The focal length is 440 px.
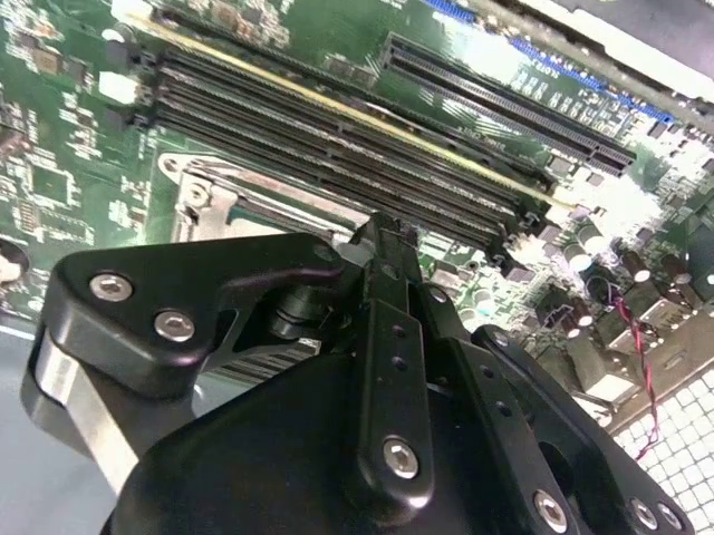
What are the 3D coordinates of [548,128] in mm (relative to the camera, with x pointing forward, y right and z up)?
(141, 62, 44)

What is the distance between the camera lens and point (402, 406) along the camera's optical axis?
7.2 cm

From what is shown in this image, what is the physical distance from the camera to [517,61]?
5.42 inches

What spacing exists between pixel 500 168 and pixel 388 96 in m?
0.05

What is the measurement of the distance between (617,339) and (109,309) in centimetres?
19.3

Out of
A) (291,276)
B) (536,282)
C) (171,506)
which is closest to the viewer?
(171,506)

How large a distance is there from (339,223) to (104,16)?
103 millimetres

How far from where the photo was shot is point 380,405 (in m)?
0.07

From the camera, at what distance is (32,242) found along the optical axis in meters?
0.19

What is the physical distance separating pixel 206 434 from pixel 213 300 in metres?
0.03

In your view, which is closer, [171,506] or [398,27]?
[171,506]

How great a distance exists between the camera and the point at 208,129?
0.507 ft

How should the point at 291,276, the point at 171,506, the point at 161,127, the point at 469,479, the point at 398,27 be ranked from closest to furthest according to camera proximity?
the point at 171,506, the point at 469,479, the point at 291,276, the point at 398,27, the point at 161,127

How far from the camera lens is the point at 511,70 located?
13.9 centimetres

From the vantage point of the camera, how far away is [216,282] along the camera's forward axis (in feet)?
0.27

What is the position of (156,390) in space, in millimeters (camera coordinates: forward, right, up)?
(67, -30, -19)

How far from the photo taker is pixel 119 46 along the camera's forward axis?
0.410ft

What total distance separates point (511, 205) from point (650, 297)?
0.07 metres

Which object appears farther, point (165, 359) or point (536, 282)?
point (536, 282)

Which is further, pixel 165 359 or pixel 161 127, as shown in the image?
pixel 161 127

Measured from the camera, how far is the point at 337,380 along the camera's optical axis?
0.265 ft

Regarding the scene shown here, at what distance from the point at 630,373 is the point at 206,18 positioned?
20.8 cm

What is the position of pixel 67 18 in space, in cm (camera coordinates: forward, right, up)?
(13.8, -9.1, 7.8)
